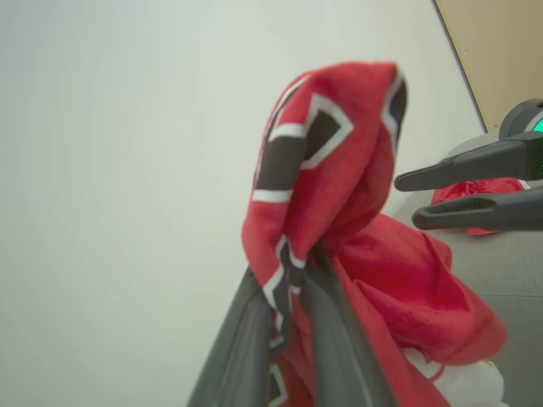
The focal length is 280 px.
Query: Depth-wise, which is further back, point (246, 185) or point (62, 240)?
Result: Point (246, 185).
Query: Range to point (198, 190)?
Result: 56.2 cm.
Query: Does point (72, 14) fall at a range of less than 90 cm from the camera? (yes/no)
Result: Yes.
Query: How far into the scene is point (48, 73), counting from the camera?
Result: 44.8 cm.
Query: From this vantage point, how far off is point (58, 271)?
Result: 42.7 cm.
